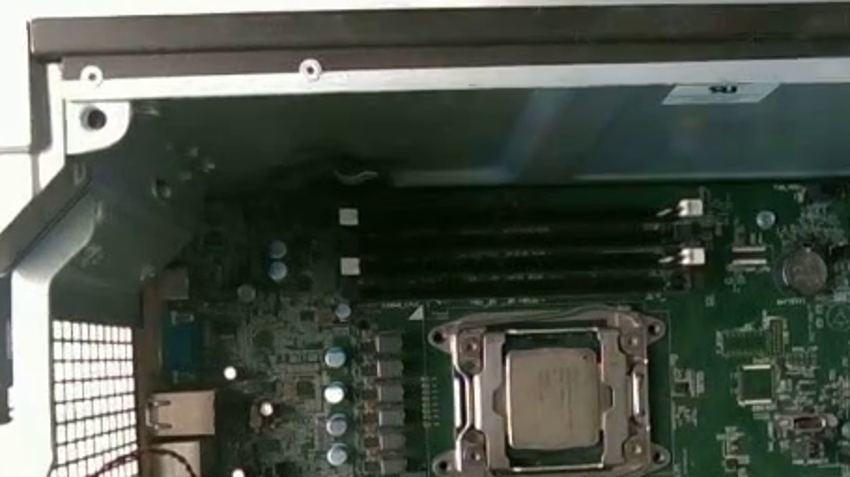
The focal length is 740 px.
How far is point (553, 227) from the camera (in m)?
0.320
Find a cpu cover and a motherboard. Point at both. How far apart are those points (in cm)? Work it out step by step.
Cpu cover: pixel (636, 397), depth ≈ 31.8 cm
Motherboard: pixel (697, 438), depth ≈ 32.5 cm
Difference in the image plane ≈ 3.5 cm
Depth difference = 32.5 - 31.8 = 0.7 cm
Straight-line distance = sqrt(difference in the image plane^2 + depth difference^2) = sqrt(3.5^2 + 0.7^2) = 3.6 cm
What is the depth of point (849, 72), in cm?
17.4
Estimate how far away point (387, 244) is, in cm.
31.7
